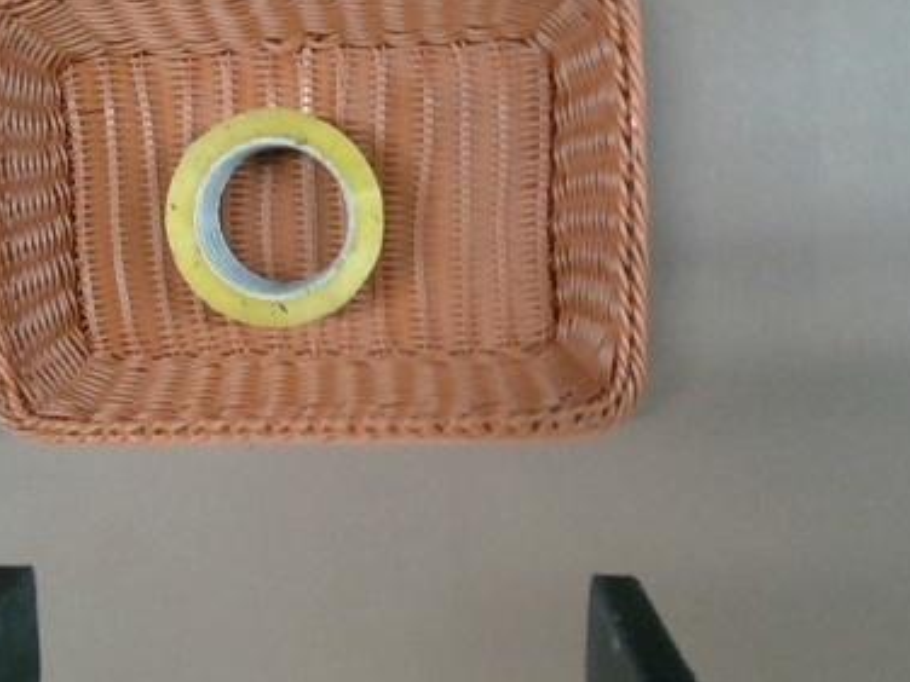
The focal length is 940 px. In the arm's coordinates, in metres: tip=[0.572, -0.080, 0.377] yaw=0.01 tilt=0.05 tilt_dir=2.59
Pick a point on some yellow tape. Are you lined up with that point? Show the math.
Yellow tape: pixel (245, 296)
Going straight down, the gripper lands at: (385, 341)
Gap right in the picture ≈ -0.070 m
Gap up in the picture ≈ 0.032 m
Picture right, in the arm's axes = (cos(yaw), sin(yaw)) = (cos(0.01), sin(0.01)) = (1.000, 0.010)
Picture up, in the arm's axes = (-sin(yaw), cos(yaw)) = (-0.010, 1.000)
Move = gap right × picture right + gap up × picture up = -0.070 × (1.000, 0.010) + 0.032 × (-0.010, 1.000) = (-0.070, 0.031) m
New position = tip + move = (0.572, -0.080) + (-0.070, 0.031) = (0.502, -0.049) m
Length of the move = √((-0.070)² + 0.031²) = 0.077 m
Lined up (within 0.02 m)? 0.077 ≥ 0.02, so no
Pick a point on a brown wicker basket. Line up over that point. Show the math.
Brown wicker basket: pixel (480, 73)
Going straight down, the gripper lands at: (385, 341)
Gap right in the picture ≈ 0.054 m
Gap up in the picture ≈ 0.149 m
Picture right, in the arm's axes = (cos(yaw), sin(yaw)) = (cos(0.01), sin(0.01)) = (1.000, 0.010)
Picture up, in the arm's axes = (-sin(yaw), cos(yaw)) = (-0.010, 1.000)
Move = gap right × picture right + gap up × picture up = 0.054 × (1.000, 0.010) + 0.149 × (-0.010, 1.000) = (0.053, 0.150) m
New position = tip + move = (0.572, -0.080) + (0.053, 0.150) = (0.625, 0.070) m
Length of the move = √(0.053² + 0.150²) = 0.159 m
Lined up already (within 0.02 m)? 0.159 ≥ 0.02, so no
